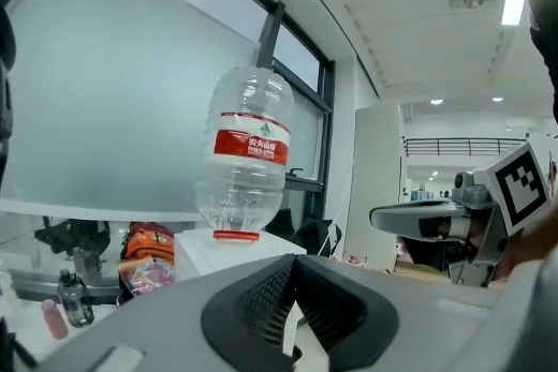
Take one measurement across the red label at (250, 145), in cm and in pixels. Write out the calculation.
Physical span ≈ 17.2 cm
Edge pixels: (216, 140), (288, 152)
Span in pixels = √((288 - 216)² + (152 - 140)²) = 73 px
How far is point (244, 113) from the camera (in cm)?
33.4
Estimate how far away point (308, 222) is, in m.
1.146
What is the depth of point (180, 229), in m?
0.673
